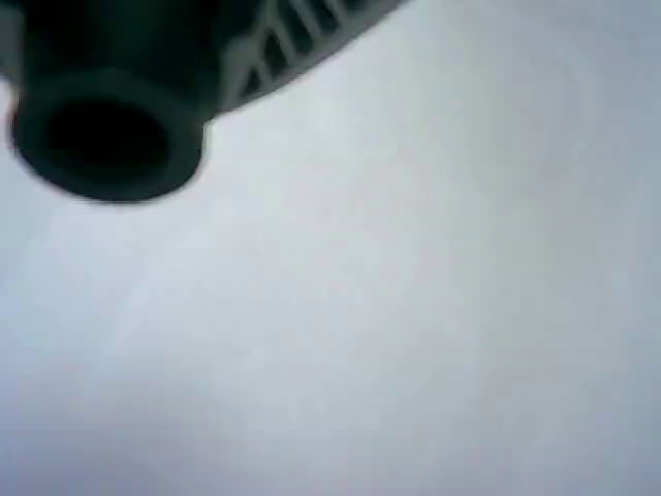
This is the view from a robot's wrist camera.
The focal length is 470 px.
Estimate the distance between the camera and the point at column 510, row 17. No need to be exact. ~166 mm.
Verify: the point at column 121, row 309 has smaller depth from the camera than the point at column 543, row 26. No.
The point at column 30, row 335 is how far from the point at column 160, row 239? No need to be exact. ~87 mm.
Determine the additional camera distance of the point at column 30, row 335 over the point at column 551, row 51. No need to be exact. ~57 mm.
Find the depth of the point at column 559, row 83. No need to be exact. ~174 mm.
